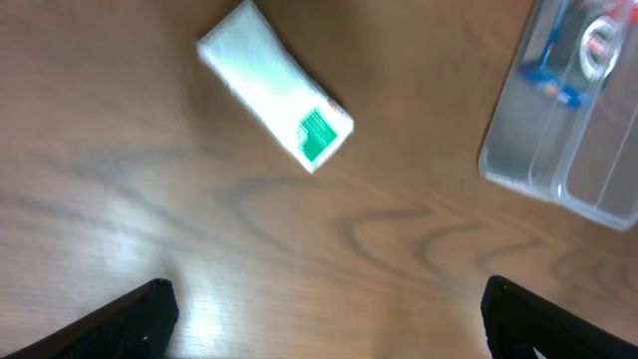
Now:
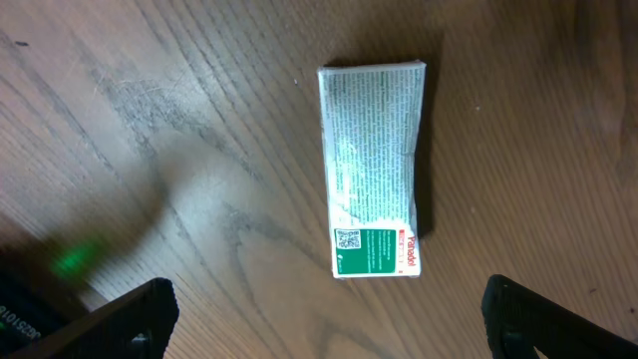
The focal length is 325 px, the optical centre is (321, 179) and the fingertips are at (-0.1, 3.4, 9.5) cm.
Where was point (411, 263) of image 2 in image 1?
[342, 117]
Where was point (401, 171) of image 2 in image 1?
[287, 64]
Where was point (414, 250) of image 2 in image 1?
[337, 107]
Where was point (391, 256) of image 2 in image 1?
[327, 125]
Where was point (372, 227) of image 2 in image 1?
[302, 114]
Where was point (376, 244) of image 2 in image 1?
[314, 124]
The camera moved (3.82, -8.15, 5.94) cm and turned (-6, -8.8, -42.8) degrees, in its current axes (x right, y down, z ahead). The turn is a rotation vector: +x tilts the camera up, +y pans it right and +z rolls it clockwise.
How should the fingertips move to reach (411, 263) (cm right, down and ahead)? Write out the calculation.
Match in image 1: (342, 117)
Lens distortion: small
Corrected for the turn = (342, 117) rotated by (6, 8.8, 42.8) degrees = (441, 133)
Disparity in y = 133 - 263 = -130 px
Pixels from centre = 133 - 179 = -46 px
Depth = (focal length · move down - pixels from centre · move ahead) / disparity = (325 · (-8.15) - (-46) · 5.94) / (-130) = (-2648.75 - (-273.24)) / (-130) = -2375.51 / (-130) = 18.3 cm
Right of the camera = (x - centre x) · depth / focal length = (411 - 321) · 18.3 / 325 = 5.1 cm
Down from the camera = (y - centre y) · depth / focal length = (263 - 179) · 18.3 / 325 = 4.7 cm
From the fingertips = (right, down, depth) - fingertips = (5.1, 4.7, 18.3) - (-0.1, 3.4, 9.5) = (5.2, 1.3, 8.8) cm
Between the fingers? no
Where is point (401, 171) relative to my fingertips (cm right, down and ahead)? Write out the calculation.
Match in image 1: (287, 64)
Lens distortion: small
Corrected for the turn = (287, 64) rotated by (6, 8.8, 42.8) degrees = (437, 51)
Disparity in y = 51 - 171 = -120 px
Pixels from centre = 51 - 179 = -128 px
Depth = (focal length · move down - pixels from centre · move ahead) / disparity = (325 · (-8.15) - (-128) · 5.94) / (-120) = (-2648.75 - (-760.32)) / (-120) = -1888.43 / (-120) = 15.7 cm
Right of the camera = (x - centre x) · depth / focal length = (401 - 321) · 15.7 / 325 = 3.9 cm
Down from the camera = (y - centre y) · depth / focal length = (171 - 179) · 15.7 / 325 = -0.4 cm
From the fingertips = (right, down, depth) - fingertips = (3.9, -0.4, 15.7) - (-0.1, 3.4, 9.5) = (4.0, -3.8, 6.2) cm
Between the fingers? no
